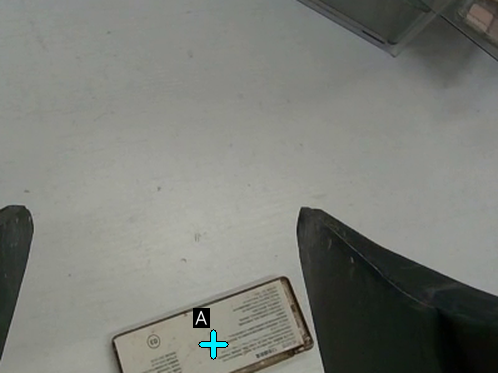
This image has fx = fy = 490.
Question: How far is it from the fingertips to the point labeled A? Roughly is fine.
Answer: 21cm

